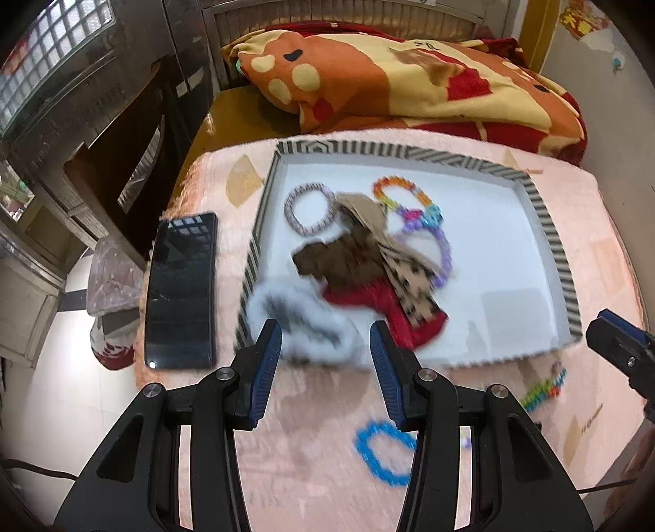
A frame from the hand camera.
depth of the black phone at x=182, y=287 20.9 centimeters
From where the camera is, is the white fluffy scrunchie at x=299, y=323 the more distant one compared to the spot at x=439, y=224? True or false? false
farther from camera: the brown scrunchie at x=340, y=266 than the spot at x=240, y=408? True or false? true
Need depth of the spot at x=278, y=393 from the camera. 17.8 centimeters
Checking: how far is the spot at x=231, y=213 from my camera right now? 25.2 centimeters
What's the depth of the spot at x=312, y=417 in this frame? 17.0 centimeters
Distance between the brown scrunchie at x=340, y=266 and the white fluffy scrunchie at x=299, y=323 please 4.8 centimeters
